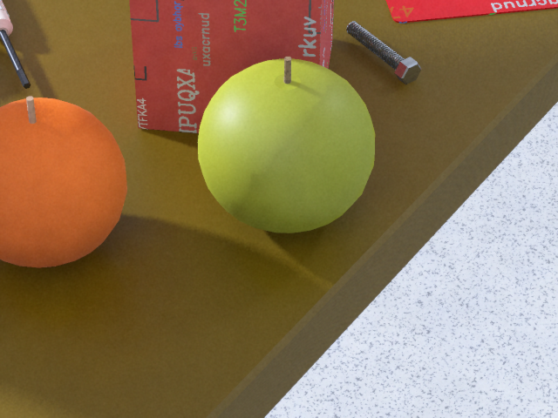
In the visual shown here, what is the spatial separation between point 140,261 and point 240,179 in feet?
0.170

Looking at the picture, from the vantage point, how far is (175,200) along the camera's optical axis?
0.603 meters

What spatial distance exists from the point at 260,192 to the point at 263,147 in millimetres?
16

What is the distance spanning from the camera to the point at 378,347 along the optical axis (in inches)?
63.85

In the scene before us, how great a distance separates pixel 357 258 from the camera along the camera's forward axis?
581 mm

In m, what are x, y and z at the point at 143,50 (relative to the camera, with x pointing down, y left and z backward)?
(-0.060, 0.051, -0.606)

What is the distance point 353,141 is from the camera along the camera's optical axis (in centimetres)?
55.9

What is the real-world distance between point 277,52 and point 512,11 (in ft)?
0.461

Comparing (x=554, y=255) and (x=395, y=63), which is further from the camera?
(x=554, y=255)

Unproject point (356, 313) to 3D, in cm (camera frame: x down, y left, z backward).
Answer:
(3.9, -2.9, -59.5)

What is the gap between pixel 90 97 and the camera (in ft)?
2.128

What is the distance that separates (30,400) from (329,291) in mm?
113

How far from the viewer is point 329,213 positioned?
0.567 m

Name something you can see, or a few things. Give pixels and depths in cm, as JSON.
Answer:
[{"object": "bolt", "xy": [401, 65], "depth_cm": 65.1}]

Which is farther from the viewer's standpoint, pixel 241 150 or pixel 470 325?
pixel 470 325

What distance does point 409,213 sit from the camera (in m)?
0.601

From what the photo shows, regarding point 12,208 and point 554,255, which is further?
point 554,255

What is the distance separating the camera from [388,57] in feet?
2.161
